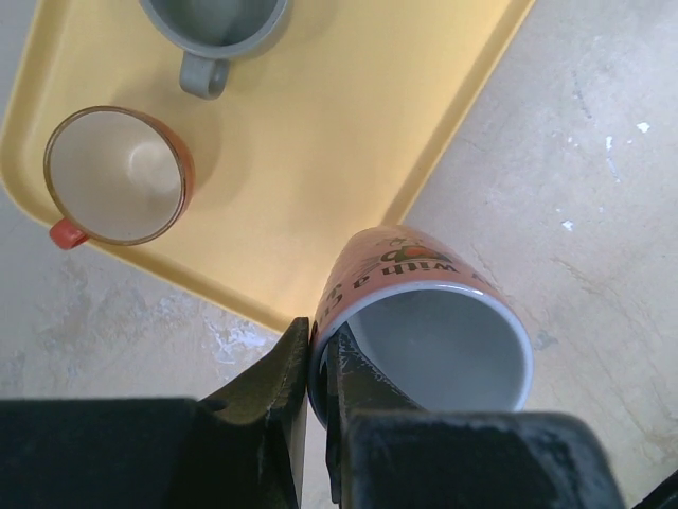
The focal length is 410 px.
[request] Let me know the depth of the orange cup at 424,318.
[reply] Around 0.177 m
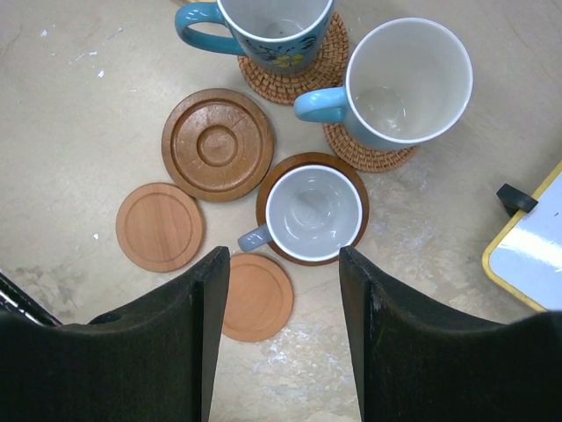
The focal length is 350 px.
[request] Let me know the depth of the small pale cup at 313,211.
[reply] Around 0.326 m
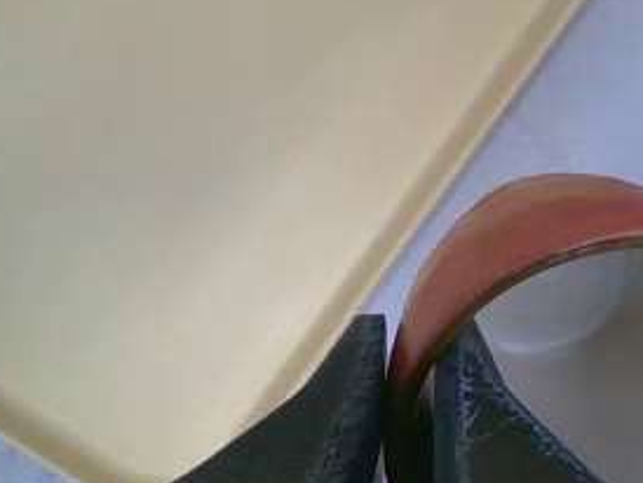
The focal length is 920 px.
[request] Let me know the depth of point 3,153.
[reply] Around 0.330 m
